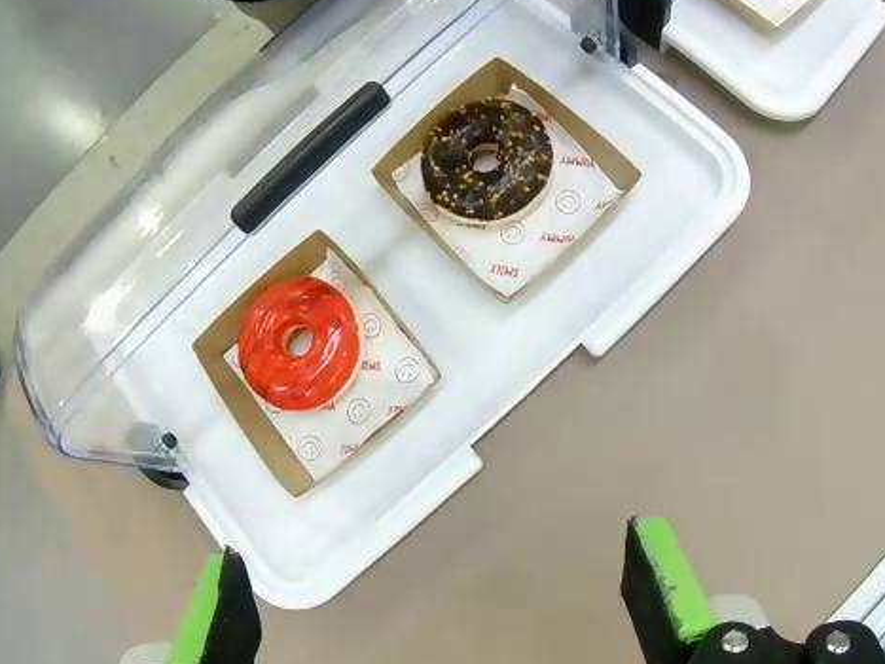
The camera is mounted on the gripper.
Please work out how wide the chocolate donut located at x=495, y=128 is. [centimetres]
9.2
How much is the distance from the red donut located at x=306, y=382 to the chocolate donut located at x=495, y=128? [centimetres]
22.0
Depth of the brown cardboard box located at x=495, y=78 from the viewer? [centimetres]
47.9
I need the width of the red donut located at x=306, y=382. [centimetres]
8.7
